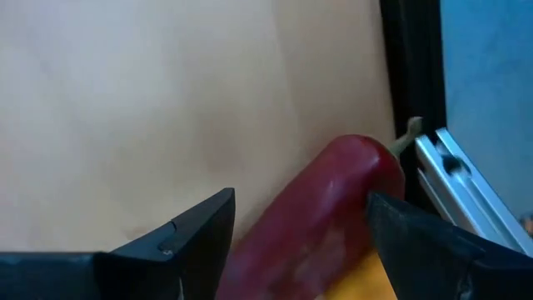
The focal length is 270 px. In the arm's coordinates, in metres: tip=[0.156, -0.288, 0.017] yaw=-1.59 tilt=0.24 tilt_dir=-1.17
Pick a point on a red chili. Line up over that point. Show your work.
Red chili: at (321, 207)
Where the gripper would land: (276, 176)
Error right in the image ~ 0.013 m
Error up in the image ~ -0.006 m
Image right, in the arm's axes = (cos(yaw), sin(yaw)) = (cos(-1.59), sin(-1.59)) = (-0.019, -1.000)
Image up, in the arm's axes = (-sin(yaw), cos(yaw)) = (1.000, -0.019)
Move = error right * image right + error up * image up = 0.013 * (-0.019, -1.000) + (-0.006) * (1.000, -0.019) = (-0.006, -0.013) m
Goal = tip + move = (0.156, -0.288) + (-0.006, -0.013) = (0.150, -0.301) m
Length of the move = sqrt((-0.006)**2 + (-0.013)**2) = 0.014 m
Lined up before the move (within 0.02 m)? 0.014 < 0.02, so yes
